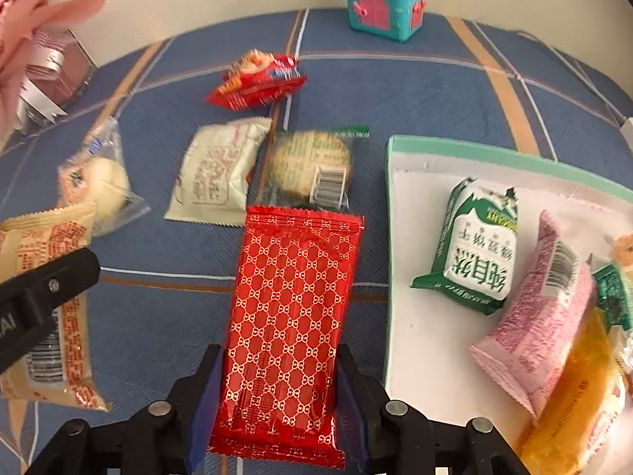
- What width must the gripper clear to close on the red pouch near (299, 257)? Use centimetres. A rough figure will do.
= 4
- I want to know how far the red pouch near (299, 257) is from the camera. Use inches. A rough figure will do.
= 5
